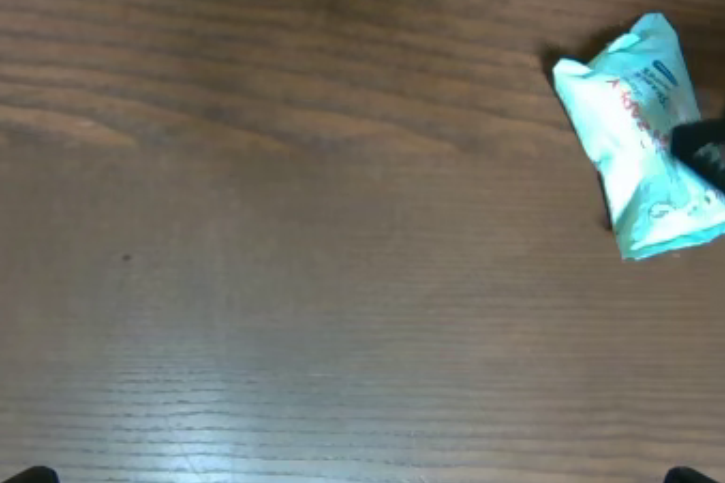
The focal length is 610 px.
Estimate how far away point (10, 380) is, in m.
0.29
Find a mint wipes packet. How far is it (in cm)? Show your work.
Position in the image: (626, 93)
Opposite edges: (609, 46), (689, 245)
Span in the image = √((689 - 609)² + (245 - 46)²) = 214 px
Real span ≈ 11.0 cm
Depth = focal length × real span / span in the image = 610 × 11.0 / 214 = 31.4 cm
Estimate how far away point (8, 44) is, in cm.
28.6
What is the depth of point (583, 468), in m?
0.34
